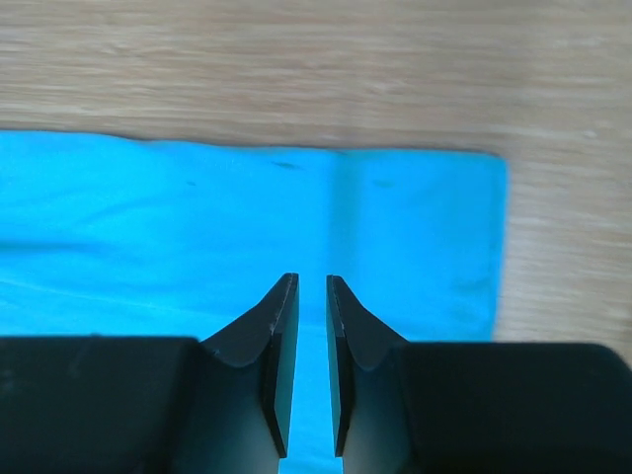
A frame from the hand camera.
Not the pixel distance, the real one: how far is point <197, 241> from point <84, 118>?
4.1 inches

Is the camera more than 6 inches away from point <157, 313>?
Yes

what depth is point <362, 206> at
8.4 inches

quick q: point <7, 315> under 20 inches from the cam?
Yes

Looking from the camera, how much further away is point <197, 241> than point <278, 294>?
4.7 inches

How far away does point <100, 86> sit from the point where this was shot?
9.1 inches

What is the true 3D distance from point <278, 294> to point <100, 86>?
7.8 inches

